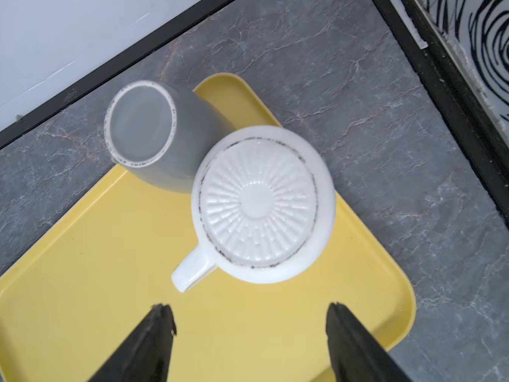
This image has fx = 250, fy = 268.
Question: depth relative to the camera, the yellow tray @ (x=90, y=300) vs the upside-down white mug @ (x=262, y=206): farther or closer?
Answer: farther

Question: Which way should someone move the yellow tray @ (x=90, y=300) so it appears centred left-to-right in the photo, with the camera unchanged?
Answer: right

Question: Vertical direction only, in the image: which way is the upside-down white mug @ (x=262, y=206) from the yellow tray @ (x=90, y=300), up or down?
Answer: up

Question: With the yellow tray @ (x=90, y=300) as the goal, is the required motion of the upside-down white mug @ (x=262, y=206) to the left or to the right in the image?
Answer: left

